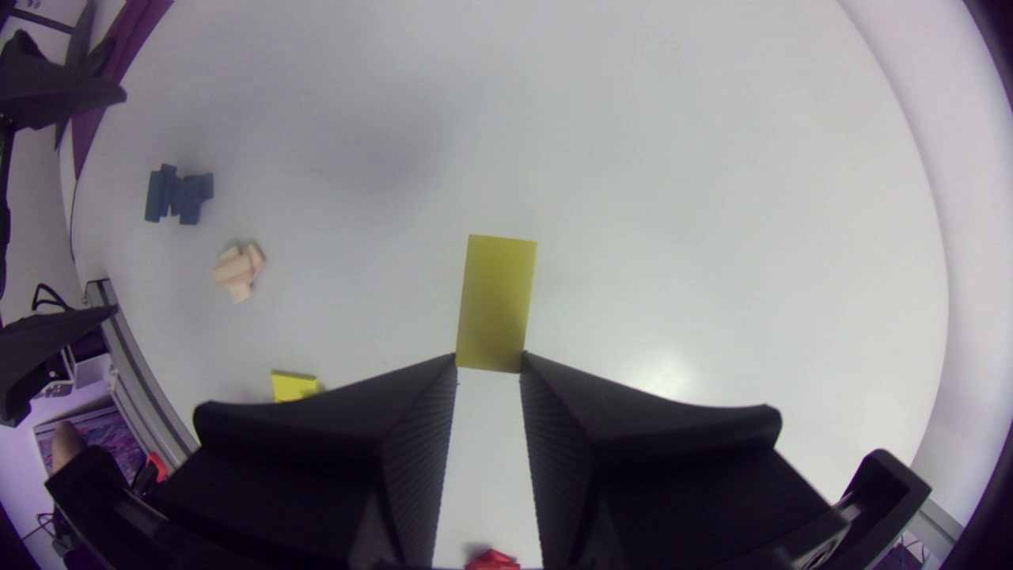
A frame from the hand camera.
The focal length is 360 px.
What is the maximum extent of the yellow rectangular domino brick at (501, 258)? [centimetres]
4.7 cm.
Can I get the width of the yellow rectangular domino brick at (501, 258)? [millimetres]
24 mm.
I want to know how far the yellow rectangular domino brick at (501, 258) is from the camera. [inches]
4.9 in.
